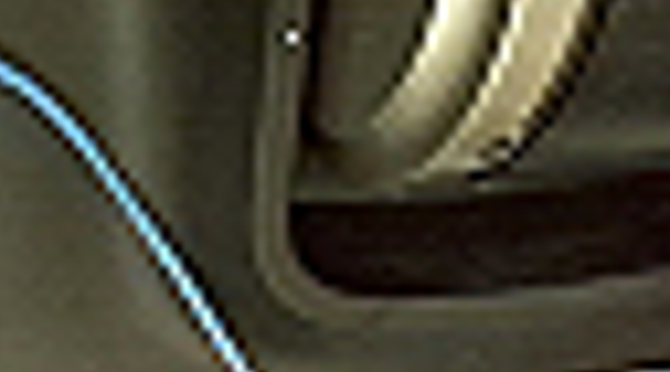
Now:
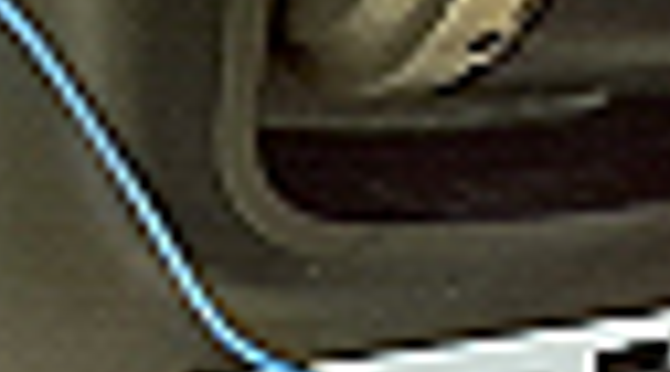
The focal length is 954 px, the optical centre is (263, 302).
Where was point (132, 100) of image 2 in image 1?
[174, 191]
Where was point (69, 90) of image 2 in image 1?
[114, 183]
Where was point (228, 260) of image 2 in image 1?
[264, 333]
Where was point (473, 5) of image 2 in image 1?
[493, 109]
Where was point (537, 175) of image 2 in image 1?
[553, 243]
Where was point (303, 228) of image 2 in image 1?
[329, 303]
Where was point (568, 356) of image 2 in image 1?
out of view
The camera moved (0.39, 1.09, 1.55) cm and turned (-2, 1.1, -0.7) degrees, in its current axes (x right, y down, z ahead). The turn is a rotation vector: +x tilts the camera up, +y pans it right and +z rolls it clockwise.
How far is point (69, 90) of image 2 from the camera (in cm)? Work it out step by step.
Match in image 1: (114, 183)
Lens distortion: small
Corrected for the turn = (114, 183) rotated by (2, -1.1, 0.7) degrees = (96, 147)
Shift in y = 147 - 90 = 57 px
Pixels from centre = 147 - 302 = -155 px
Depth = (focal length × move down - pixels from centre × move ahead) / shift = (954 × 1.09 - (-155) × 1.55) / 57 = (1039.86 - (-240.25)) / 57 = 1280.11 / 57 = 22.5 cm
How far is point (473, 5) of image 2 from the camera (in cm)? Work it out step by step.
Match in image 1: (493, 109)
Lens distortion: small
Corrected for the turn = (493, 109) rotated by (2, -1.1, 0.7) degrees = (478, 78)
Shift in y = 78 - 5 = 73 px
Pixels from centre = 78 - 302 = -224 px
Depth = (focal length × move down - pixels from centre × move ahead) / shift = (954 × 1.09 - (-224) × 1.55) / 73 = (1039.86 - (-347.2)) / 73 = 1387.06 / 73 = 19.0 cm
